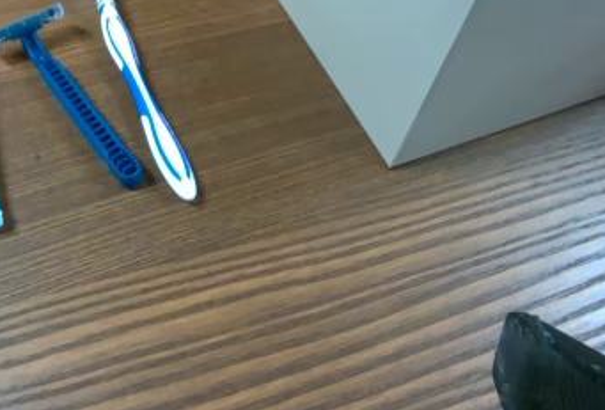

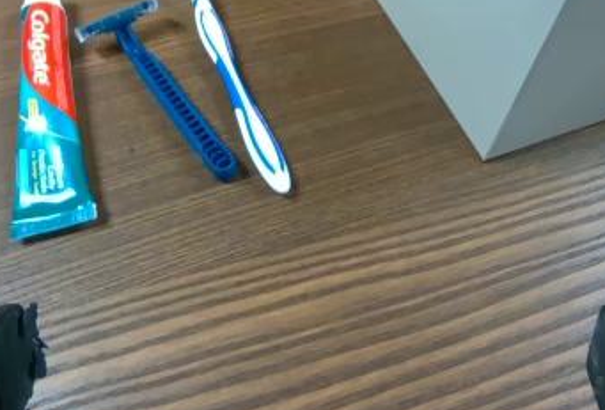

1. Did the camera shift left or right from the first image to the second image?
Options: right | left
left
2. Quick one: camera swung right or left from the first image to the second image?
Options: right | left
left
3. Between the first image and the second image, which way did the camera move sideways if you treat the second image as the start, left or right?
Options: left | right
right
